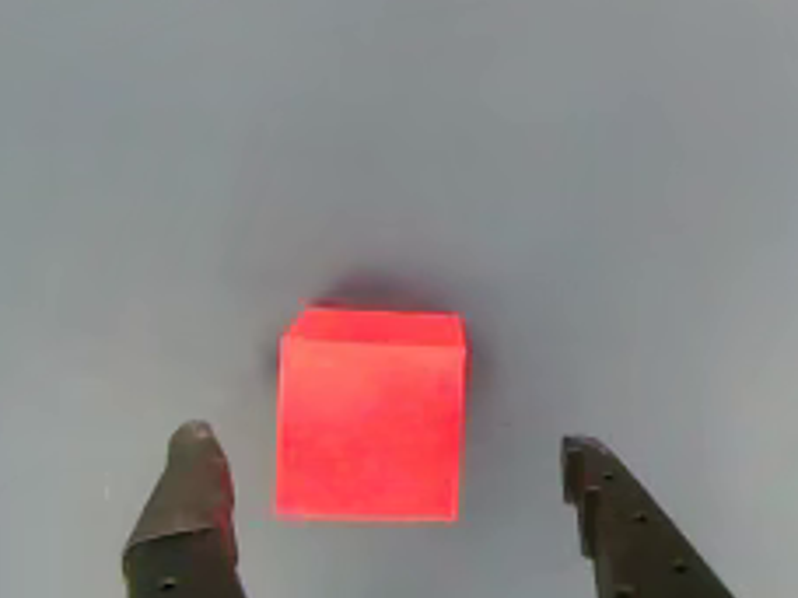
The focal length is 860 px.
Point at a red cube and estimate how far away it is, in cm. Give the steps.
Location: (372, 417)
Endpoints: (279, 410), (464, 420)
Size in pixels = √((464 - 279)² + (420 - 410)²) = 185 px
Real size ≈ 3.1 cm
Depth = focal length · real size / size in pixels = 860 · 3.1 / 185 = 14.4 cm
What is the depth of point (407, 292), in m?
0.175
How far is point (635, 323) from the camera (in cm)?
18.0
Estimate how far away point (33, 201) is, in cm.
17.0
